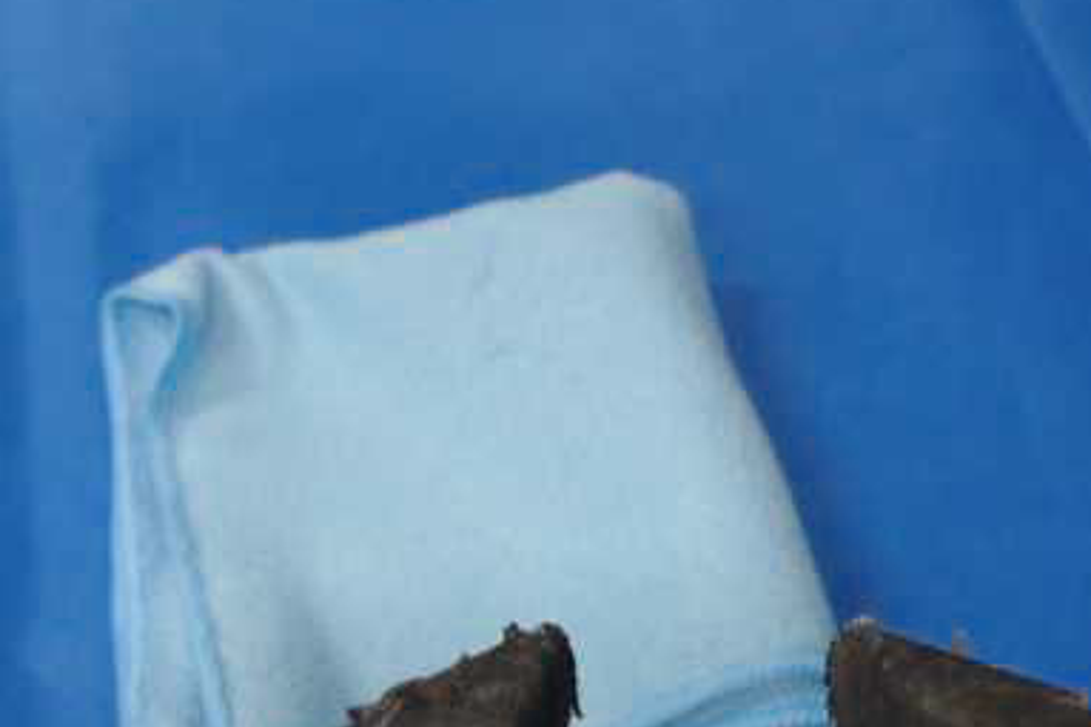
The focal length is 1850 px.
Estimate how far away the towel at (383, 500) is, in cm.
38.9
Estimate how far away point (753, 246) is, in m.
0.453
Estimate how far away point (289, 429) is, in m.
0.399
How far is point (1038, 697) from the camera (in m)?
0.126
